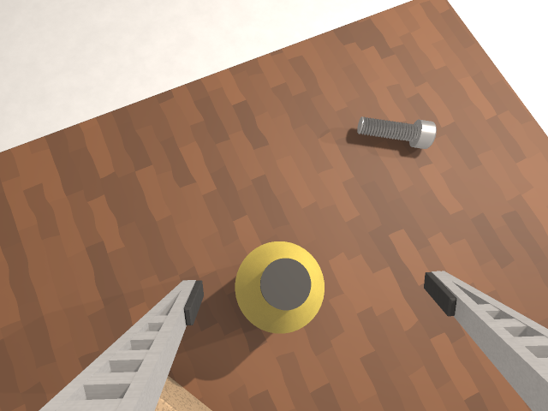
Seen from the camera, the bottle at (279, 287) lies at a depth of 194 millimetres.
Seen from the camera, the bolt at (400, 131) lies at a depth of 367 millimetres.
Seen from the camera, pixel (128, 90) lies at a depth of 1182 millimetres.
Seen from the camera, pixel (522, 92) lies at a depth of 1280 millimetres.
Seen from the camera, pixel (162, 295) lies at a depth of 328 millimetres.
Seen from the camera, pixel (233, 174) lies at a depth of 366 millimetres.
